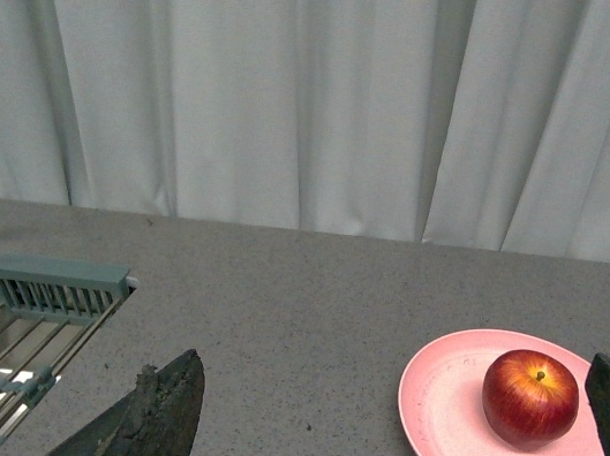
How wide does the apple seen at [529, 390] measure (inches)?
3.1in.
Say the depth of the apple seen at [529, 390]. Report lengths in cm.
38.1cm.
